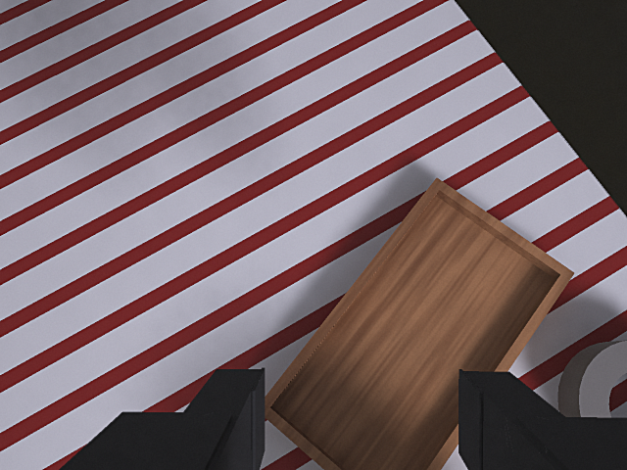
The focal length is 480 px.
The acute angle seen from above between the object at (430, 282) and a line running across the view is 51°.
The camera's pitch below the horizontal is 75°.
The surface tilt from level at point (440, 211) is 0°.
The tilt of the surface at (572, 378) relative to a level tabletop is 90°.
